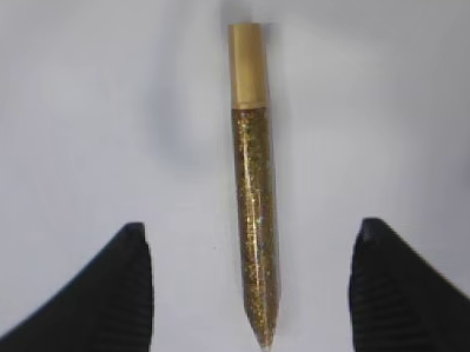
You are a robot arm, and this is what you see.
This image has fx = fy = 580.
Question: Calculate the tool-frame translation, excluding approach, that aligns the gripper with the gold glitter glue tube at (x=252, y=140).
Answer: right: 3 millimeters, down: 26 millimeters

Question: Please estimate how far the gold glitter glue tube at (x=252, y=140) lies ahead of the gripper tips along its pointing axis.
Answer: around 95 millimeters

